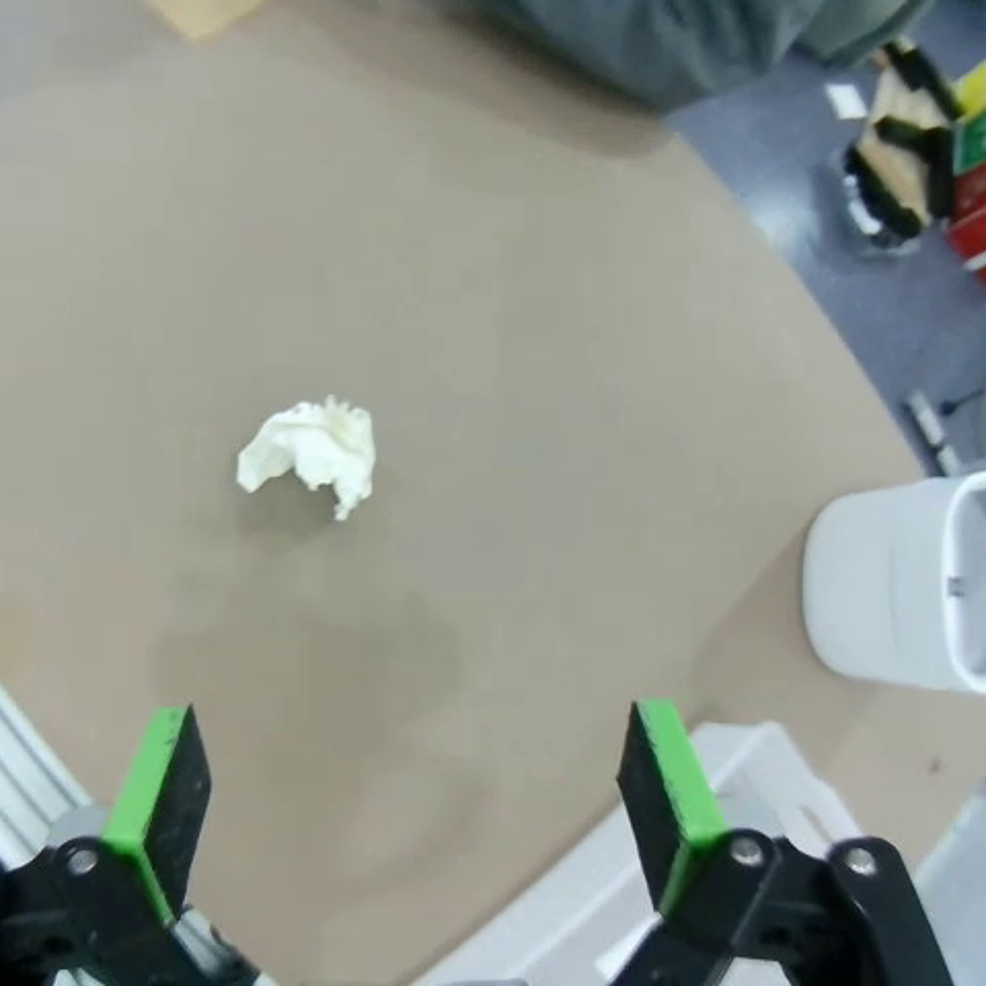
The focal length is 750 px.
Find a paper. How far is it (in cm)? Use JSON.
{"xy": [315, 440], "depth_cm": 38.7}
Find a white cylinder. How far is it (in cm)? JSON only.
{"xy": [917, 586], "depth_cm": 35.9}
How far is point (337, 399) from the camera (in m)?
0.42
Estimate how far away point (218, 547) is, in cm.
40.4
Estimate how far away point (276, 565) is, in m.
0.41
